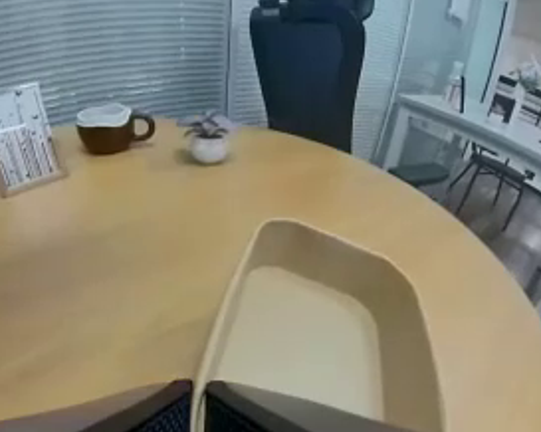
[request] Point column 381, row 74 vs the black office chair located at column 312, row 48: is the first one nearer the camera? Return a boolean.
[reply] false
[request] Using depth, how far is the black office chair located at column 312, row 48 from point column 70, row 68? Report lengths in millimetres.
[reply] 603 mm
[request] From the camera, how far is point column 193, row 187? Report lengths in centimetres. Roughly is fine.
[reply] 37 cm
